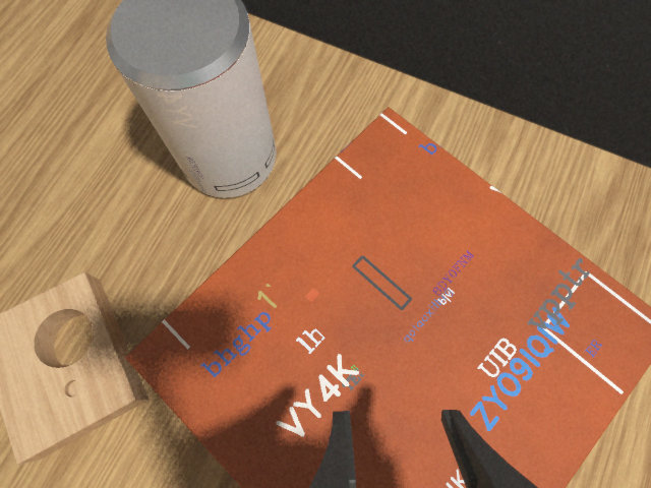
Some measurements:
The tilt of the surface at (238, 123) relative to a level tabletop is 90 degrees.
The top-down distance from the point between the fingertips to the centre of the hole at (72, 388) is 16.4 centimeters.
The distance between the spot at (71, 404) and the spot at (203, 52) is 19.9 centimeters.
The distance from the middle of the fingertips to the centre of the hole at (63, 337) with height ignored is 17.8 centimeters.
